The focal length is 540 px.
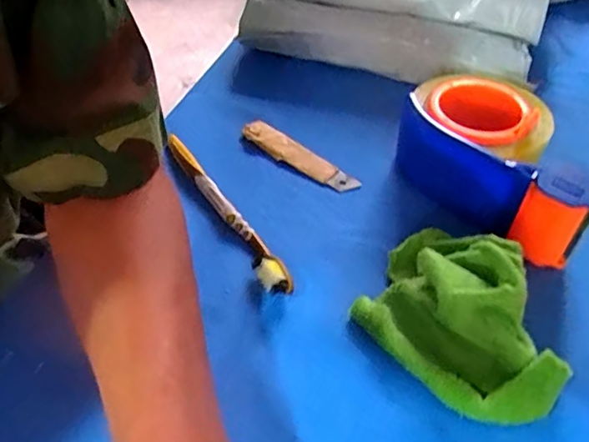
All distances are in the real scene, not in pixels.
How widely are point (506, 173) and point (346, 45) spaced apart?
0.739 feet

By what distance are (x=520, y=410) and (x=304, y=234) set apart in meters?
0.171

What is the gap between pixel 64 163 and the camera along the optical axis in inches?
11.63

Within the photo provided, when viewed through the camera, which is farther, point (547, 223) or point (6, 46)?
point (547, 223)

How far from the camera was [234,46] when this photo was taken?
518mm

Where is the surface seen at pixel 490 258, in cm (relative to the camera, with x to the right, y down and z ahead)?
(11.4, 2.2, 31.1)

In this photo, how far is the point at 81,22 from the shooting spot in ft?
0.866

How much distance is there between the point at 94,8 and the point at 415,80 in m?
0.292

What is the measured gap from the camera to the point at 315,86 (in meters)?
0.506

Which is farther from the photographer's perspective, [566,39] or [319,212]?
[566,39]

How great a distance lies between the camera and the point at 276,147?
43.9 centimetres

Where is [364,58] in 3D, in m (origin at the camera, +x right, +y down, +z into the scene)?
(0.065, -0.151, 0.497)

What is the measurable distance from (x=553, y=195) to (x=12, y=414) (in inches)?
13.17

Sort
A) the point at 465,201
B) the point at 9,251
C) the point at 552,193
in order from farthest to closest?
1. the point at 9,251
2. the point at 465,201
3. the point at 552,193

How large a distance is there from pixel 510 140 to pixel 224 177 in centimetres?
20.8

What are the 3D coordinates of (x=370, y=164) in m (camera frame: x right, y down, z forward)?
(0.062, -0.045, 0.432)

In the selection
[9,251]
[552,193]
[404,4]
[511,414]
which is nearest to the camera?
[511,414]

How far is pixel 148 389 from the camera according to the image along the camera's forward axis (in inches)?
9.34

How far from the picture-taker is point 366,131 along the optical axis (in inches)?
18.15

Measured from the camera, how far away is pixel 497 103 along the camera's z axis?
0.413 meters

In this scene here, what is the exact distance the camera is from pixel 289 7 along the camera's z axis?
500 mm

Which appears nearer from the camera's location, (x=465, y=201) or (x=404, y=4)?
(x=465, y=201)

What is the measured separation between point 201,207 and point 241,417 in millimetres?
164
